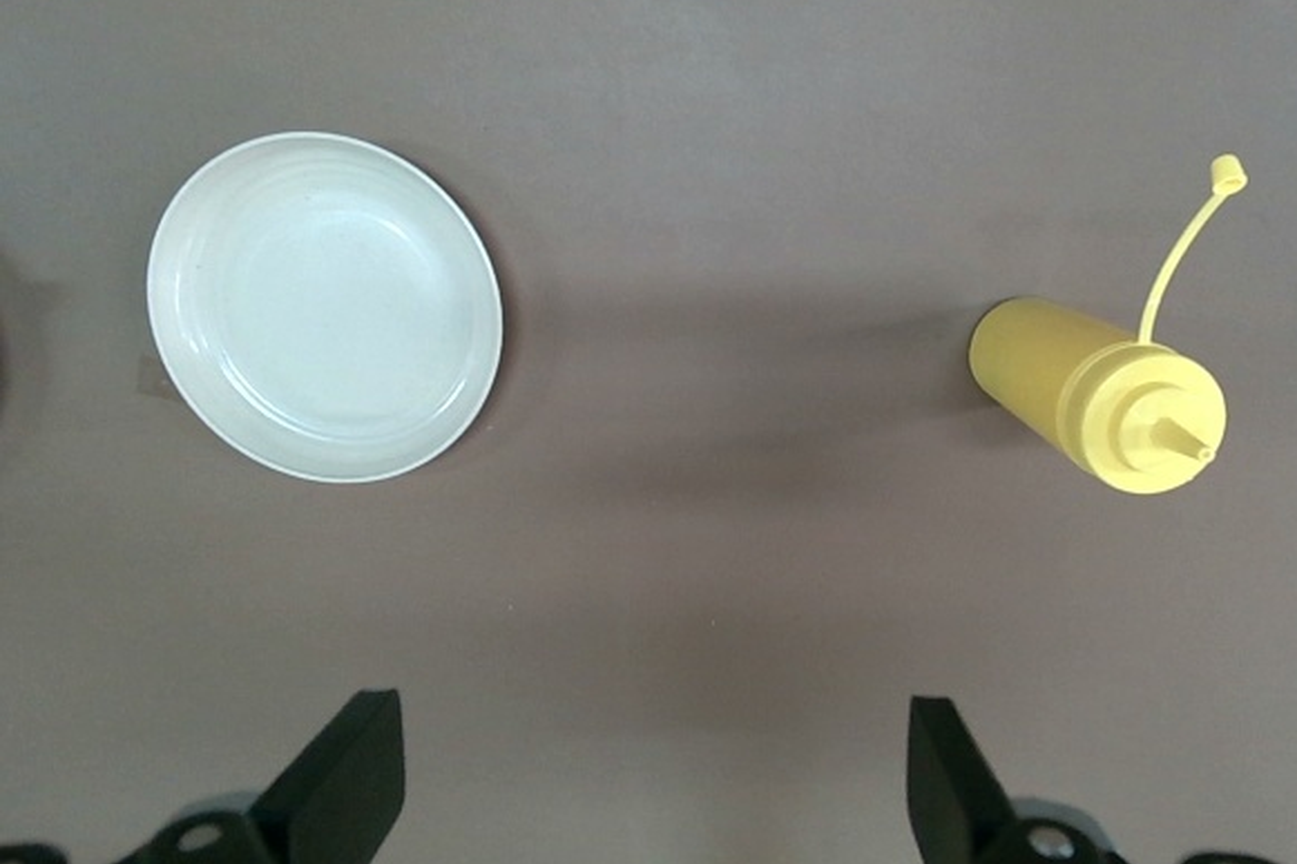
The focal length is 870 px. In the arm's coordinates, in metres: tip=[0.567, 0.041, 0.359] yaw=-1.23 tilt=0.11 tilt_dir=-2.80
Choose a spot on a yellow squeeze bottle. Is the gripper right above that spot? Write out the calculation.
Yellow squeeze bottle: pixel (1119, 400)
Where the gripper would land: (695, 365)
Gap right in the image ≈ 0.178 m
Gap up in the image ≈ 0.014 m, after correcting for the viewing angle (in raw pixels, the point is below the landing spot)
Image right, in the arm's axes = (cos(yaw), sin(yaw)) = (cos(-1.23), sin(-1.23)) = (0.334, -0.942)
Image up, in the arm's axes = (-sin(yaw), cos(yaw)) = (0.942, 0.334)
Move = gap right × image right + gap up × image up = 0.178 × (0.334, -0.942) + 0.014 × (0.942, 0.334) = (0.073, -0.163) m
New position = tip + move = (0.567, 0.041) + (0.073, -0.163) = (0.640, -0.122) m
Distance to move = √(0.073² + (-0.163)²) = 0.179 m
Lined up (within 0.02 m)? 0.179 ≥ 0.02, so no
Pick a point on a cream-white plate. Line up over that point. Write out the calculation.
Cream-white plate: pixel (324, 298)
Where the gripper would land: (695, 365)
Gap right in the image ≈ -0.215 m
Gap up in the image ≈ 0.043 m
Image right, in the arm's axes = (cos(yaw), sin(yaw)) = (cos(-1.23), sin(-1.23)) = (0.334, -0.942)
Image up, in the arm's axes = (-sin(yaw), cos(yaw)) = (0.942, 0.334)
Move = gap right × image right + gap up × image up = -0.215 × (0.334, -0.942) + 0.043 × (0.942, 0.334) = (-0.031, 0.217) m
New position = tip + move = (0.567, 0.041) + (-0.031, 0.217) = (0.536, 0.258) m
Distance to move = √((-0.031)² + 0.217²) = 0.219 m
Lined up before moving (within 0.02 m)? 0.219 ≥ 0.02, so no
